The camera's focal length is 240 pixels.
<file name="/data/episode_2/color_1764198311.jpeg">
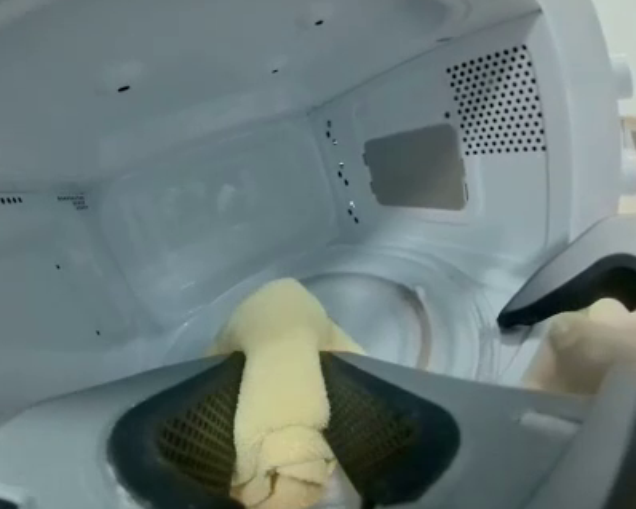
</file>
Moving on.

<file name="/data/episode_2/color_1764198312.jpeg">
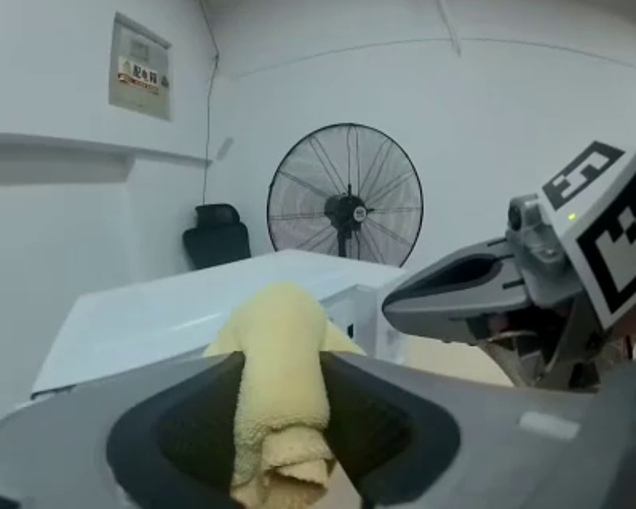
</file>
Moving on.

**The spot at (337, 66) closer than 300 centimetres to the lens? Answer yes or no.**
Yes.

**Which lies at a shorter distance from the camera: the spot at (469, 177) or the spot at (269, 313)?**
spot at (269, 313)

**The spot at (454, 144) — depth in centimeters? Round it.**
142

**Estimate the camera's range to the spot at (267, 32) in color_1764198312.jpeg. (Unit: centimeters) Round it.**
137

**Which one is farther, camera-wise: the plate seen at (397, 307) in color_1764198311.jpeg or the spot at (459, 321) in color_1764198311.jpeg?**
plate seen at (397, 307) in color_1764198311.jpeg

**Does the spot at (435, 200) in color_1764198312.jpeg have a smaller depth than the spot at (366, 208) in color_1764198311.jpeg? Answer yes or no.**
No.

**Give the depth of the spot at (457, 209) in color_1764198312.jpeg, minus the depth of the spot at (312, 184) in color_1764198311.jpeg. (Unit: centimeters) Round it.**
121

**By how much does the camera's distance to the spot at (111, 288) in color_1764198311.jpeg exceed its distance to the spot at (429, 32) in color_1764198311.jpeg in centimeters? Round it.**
6

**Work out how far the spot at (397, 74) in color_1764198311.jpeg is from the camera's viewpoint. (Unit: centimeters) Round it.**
17

